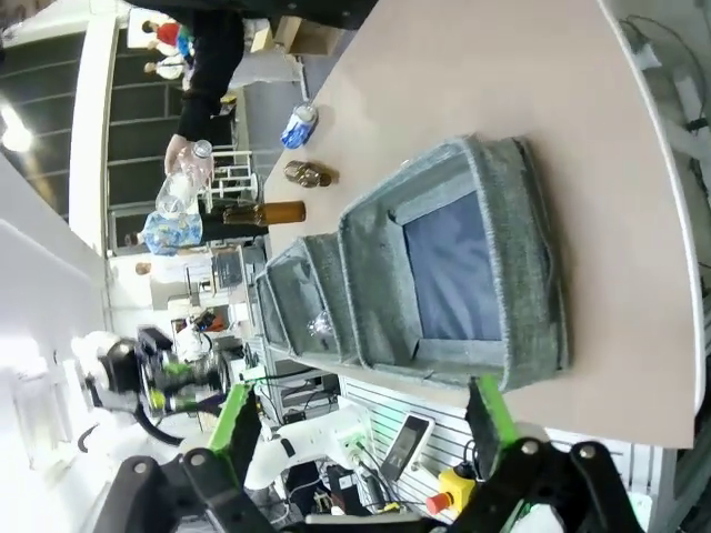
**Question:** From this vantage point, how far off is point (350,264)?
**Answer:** 553 mm.

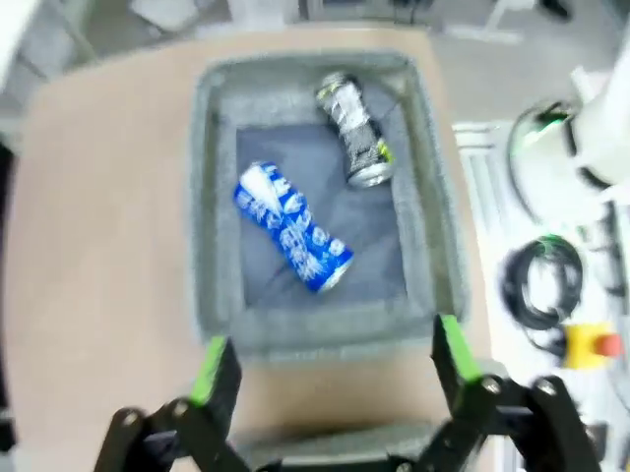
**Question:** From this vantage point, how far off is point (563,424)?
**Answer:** 70 mm.

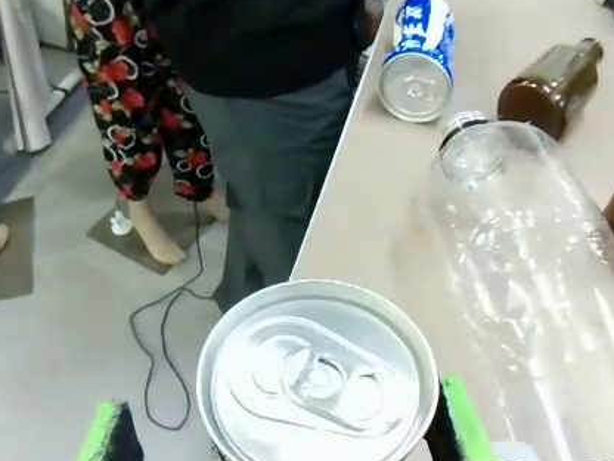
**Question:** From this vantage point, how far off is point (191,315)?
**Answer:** 1291 mm.

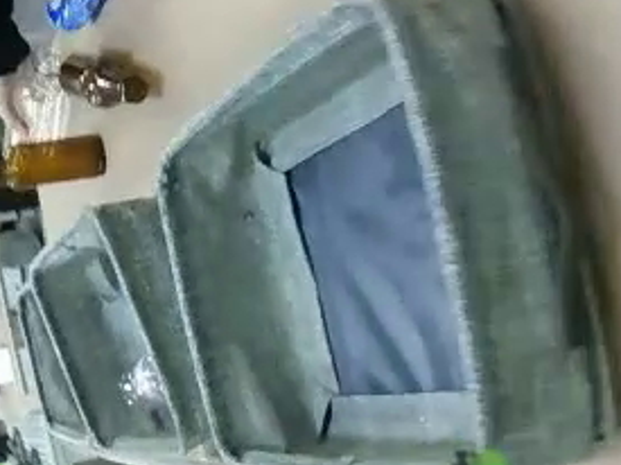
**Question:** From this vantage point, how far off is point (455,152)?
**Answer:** 317 mm.

